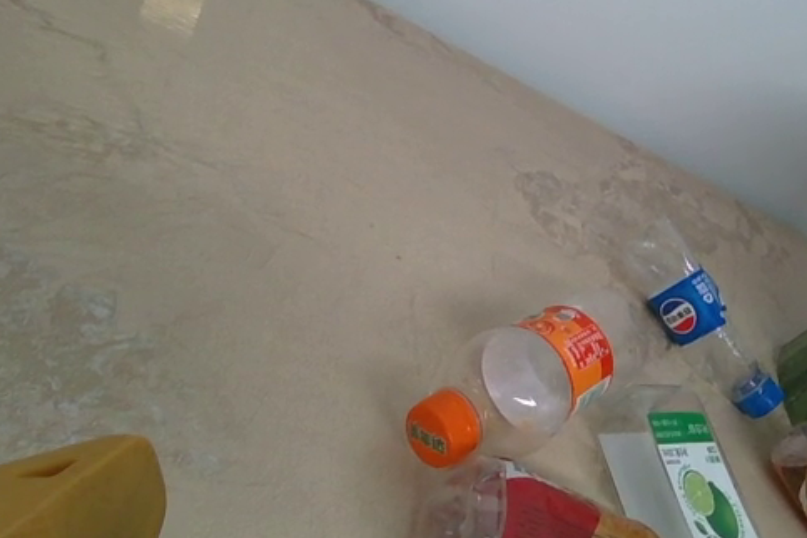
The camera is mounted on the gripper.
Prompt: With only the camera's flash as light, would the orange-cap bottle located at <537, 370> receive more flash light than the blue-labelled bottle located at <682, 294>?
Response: yes

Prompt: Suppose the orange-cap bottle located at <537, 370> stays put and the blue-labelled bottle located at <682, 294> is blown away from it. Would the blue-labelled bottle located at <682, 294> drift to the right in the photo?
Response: yes

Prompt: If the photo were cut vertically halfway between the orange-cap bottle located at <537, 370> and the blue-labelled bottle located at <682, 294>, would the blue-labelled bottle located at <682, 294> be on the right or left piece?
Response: right

